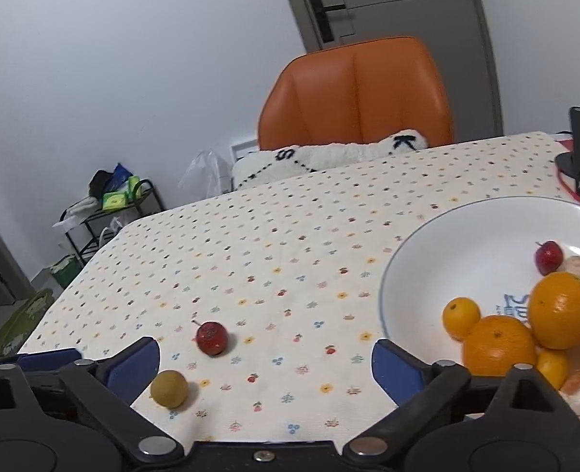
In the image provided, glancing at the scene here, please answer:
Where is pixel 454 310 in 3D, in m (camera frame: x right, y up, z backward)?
(0.097, -0.042, -0.193)

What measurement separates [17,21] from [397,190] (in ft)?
7.593

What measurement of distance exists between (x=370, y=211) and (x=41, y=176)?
7.585ft

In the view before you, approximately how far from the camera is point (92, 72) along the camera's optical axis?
5.150ft

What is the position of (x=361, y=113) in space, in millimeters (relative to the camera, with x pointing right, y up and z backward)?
(166, 281, -783)

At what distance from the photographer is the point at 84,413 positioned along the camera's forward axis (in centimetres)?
6.2

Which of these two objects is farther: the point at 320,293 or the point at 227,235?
the point at 227,235

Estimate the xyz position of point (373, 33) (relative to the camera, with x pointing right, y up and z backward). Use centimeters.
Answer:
(38.3, 90.5, -139.9)

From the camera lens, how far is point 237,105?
164.6cm

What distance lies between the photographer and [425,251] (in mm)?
244

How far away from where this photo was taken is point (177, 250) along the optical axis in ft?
1.420

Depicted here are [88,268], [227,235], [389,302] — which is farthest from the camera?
[88,268]

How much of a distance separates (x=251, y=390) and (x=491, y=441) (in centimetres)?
19.2

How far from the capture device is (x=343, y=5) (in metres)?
1.347

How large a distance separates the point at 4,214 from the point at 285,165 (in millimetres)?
2465

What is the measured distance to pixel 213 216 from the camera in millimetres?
490

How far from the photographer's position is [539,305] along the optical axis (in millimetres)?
146

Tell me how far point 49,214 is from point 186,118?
124.9cm

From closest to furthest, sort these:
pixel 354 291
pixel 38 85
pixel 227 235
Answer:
1. pixel 354 291
2. pixel 227 235
3. pixel 38 85

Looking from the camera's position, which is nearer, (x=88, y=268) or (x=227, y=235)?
(x=227, y=235)

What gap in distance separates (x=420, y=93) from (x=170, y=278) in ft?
1.849

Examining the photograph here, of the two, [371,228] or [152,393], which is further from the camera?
[371,228]

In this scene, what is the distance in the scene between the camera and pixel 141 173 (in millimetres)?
1866
